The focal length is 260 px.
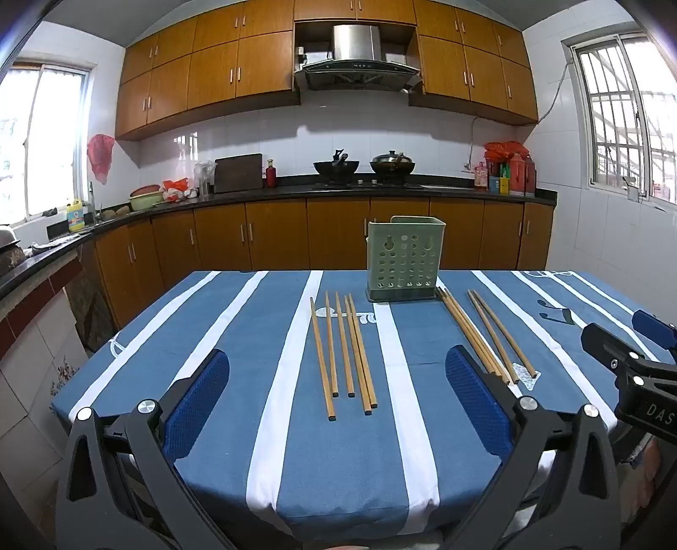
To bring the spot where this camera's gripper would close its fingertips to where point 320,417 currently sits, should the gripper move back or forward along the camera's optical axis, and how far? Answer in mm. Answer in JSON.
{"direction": "forward", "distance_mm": 102}

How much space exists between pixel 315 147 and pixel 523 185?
1.729 meters

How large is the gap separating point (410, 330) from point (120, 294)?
5.353ft

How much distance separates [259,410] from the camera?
0.236 meters

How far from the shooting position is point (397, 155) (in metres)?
1.606

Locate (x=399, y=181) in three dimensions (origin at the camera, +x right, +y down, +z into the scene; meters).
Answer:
(0.437, -0.657, 1.723)

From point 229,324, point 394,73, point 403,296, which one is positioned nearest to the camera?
point 229,324

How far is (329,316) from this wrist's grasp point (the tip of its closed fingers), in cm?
28.9

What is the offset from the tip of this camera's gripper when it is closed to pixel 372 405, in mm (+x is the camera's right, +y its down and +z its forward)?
(36, 99, 112)

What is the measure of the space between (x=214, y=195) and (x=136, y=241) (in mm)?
720

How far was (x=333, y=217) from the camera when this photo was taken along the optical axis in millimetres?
1540

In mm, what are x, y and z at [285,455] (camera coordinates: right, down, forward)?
(-46, 160, 188)

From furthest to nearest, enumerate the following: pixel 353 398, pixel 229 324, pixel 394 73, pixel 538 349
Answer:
1. pixel 394 73
2. pixel 229 324
3. pixel 538 349
4. pixel 353 398

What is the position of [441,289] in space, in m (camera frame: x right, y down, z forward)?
(0.215, 0.030, 0.509)

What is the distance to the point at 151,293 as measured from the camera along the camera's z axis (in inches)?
59.13

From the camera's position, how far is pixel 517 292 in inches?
18.78

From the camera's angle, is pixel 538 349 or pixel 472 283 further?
pixel 472 283

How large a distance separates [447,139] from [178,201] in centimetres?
228.0

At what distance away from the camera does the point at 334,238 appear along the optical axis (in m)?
1.589

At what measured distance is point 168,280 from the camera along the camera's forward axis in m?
1.651

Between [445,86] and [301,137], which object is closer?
[445,86]

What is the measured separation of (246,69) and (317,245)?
1.387 metres

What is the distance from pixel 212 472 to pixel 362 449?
0.137 meters

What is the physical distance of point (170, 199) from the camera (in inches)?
70.26

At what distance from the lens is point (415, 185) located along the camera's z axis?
1.779 meters

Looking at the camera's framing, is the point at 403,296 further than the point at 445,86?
No

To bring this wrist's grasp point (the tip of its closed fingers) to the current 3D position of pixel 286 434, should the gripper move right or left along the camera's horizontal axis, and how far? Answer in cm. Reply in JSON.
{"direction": "left", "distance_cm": 4.8}
